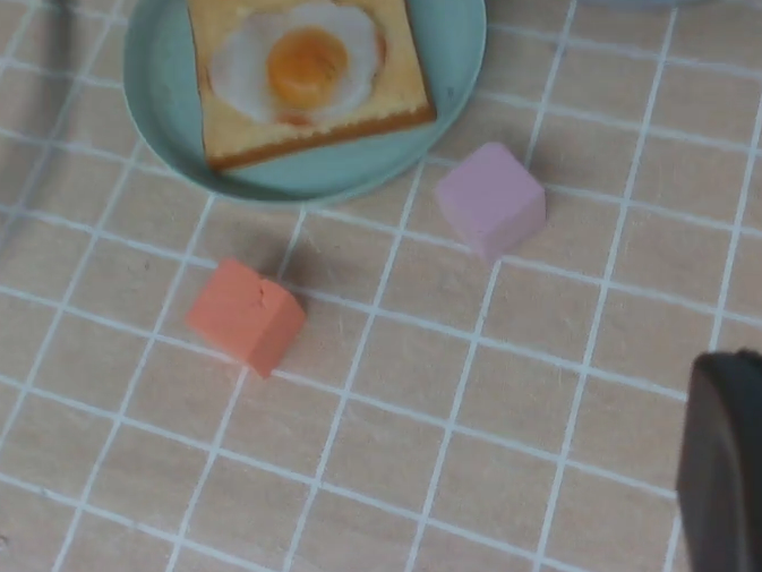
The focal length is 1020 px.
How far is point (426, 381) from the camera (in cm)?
45.1
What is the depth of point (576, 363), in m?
0.443
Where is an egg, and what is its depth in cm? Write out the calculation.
Pixel: (294, 66)
Edges: (210, 62), (382, 62)
Span in the image = 382 - 210 = 172 px
Physical span ≈ 8.7 cm
Distance from the camera = focal length × physical span / span in the image = 1020 × 8.7 / 172 = 51.6 cm
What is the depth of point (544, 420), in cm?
43.5
